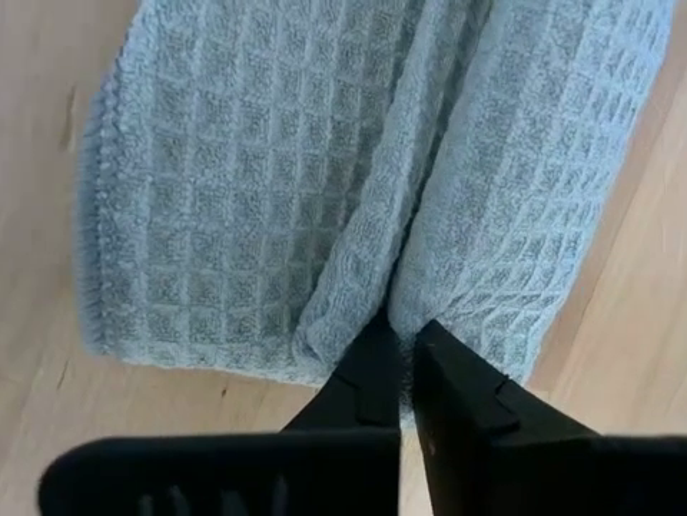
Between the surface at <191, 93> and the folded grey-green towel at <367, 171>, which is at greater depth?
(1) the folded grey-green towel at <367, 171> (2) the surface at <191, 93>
1
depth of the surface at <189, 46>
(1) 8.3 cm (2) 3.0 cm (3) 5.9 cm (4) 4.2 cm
1
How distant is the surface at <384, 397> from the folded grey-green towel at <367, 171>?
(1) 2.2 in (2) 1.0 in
1
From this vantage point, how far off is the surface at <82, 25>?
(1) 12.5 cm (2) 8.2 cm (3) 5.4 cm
2
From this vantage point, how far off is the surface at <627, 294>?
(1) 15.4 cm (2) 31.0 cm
1
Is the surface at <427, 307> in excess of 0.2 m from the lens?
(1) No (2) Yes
1
